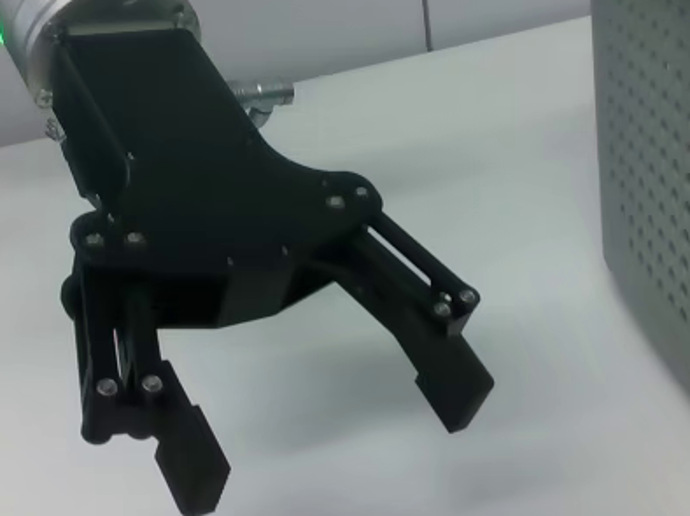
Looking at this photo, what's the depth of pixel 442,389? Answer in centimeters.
31.0 centimeters.
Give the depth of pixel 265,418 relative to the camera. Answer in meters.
0.414 meters.
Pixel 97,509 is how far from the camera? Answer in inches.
15.1 inches.
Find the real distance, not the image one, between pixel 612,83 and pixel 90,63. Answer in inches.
7.5 inches.
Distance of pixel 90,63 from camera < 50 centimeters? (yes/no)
Yes.
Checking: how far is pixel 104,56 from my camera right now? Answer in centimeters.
32.9 centimeters.
